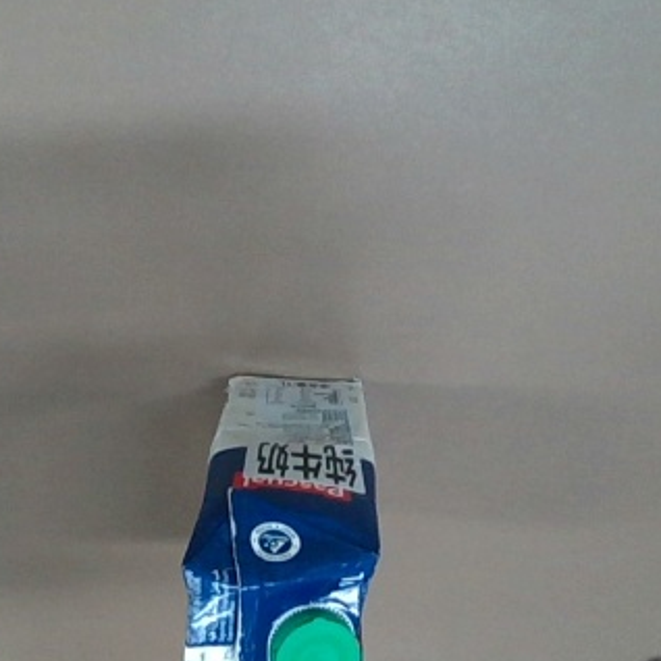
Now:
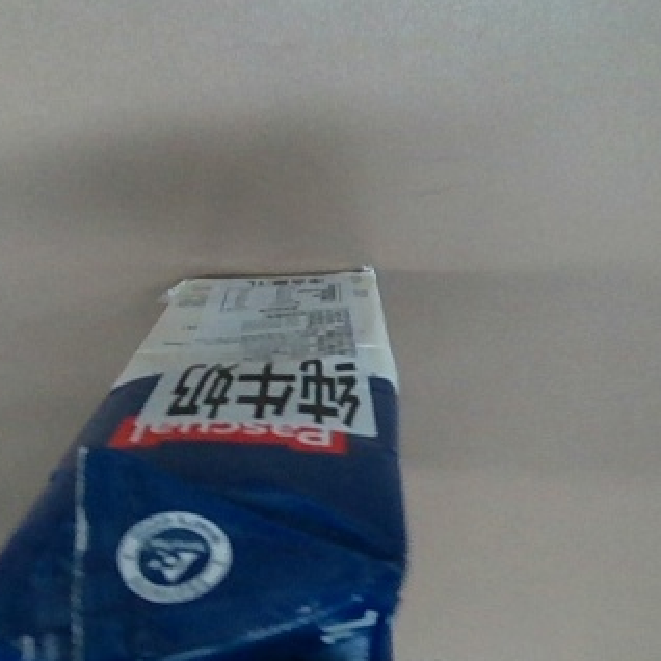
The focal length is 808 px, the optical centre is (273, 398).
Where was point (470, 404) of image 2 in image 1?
[414, 469]
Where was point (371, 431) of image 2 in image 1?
[362, 490]
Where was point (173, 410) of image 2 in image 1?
[261, 470]
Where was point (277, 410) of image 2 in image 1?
[315, 475]
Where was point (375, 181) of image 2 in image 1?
[366, 327]
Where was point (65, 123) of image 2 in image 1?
[173, 274]
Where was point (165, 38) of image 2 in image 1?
[245, 230]
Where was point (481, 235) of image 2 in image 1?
[429, 365]
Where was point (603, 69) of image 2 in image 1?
[509, 275]
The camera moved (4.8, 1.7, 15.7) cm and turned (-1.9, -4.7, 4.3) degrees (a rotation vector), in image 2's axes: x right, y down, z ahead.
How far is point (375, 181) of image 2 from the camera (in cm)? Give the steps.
Match in image 1: (366, 327)
Lens distortion: small
With the camera's turn undone = (366, 327) rotated by (1.9, 4.7, -4.3) degrees = (428, 289)
Parallax in y = 289 − 181 = 108 px
Pixels from centre = 289 − 398 = -109 px
Depth = (focal length × move down − pixels from centre × move ahead) ÷ parallax = (808 × 1.7 − (-109) × 15.7) ÷ 108 = (1373.6 − (-1711.3)) ÷ 108 = 3084.9 ÷ 108 = 28.6 cm
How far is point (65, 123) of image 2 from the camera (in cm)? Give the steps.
Match in image 1: (173, 274)
Lens distortion: small
With the camera's turn undone = (173, 274) rotated by (1.9, 4.7, -4.3) degrees = (229, 253)
Parallax in x = 229 − 65 = 164 px
Pixels from centre = 229 − 273 = -44 px
Depth = (focal length × move right − pixels from centre × move ahead) ÷ parallax = (808 × 4.8 − (-44) × 15.7) ÷ 164 = (3878.4 − (-690.8)) ÷ 164 = 4569.2 ÷ 164 = 27.9 cm
